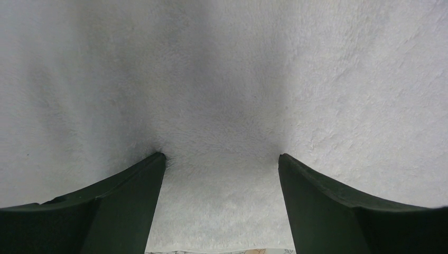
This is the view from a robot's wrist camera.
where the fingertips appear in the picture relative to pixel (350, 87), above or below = below
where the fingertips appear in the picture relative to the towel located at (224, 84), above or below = below
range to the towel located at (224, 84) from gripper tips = 4.8 cm
